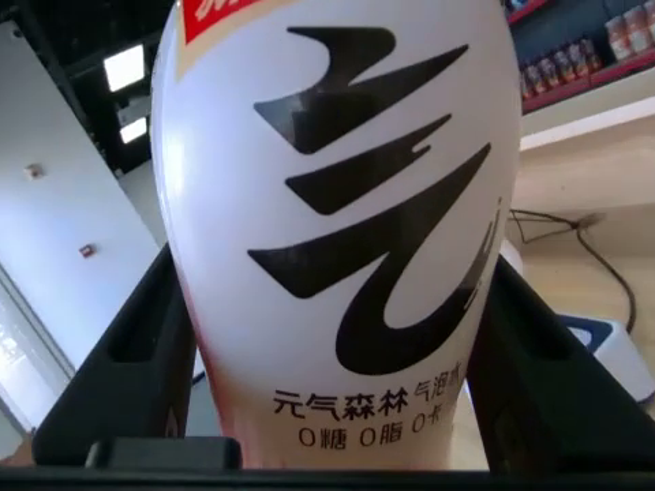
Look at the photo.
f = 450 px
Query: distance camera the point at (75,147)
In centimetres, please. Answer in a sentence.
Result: The point at (75,147) is at a depth of 279.6 cm.
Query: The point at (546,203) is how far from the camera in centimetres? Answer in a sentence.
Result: Relative to the camera, the point at (546,203) sits at a depth of 82.1 cm.
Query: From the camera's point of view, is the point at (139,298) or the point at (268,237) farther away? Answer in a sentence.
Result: As for the point at (268,237) and the point at (139,298), the farther away is the point at (139,298).
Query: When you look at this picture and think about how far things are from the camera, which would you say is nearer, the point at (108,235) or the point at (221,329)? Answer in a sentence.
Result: From the camera's viewpoint, the closer of the point at (108,235) and the point at (221,329) is the point at (221,329).
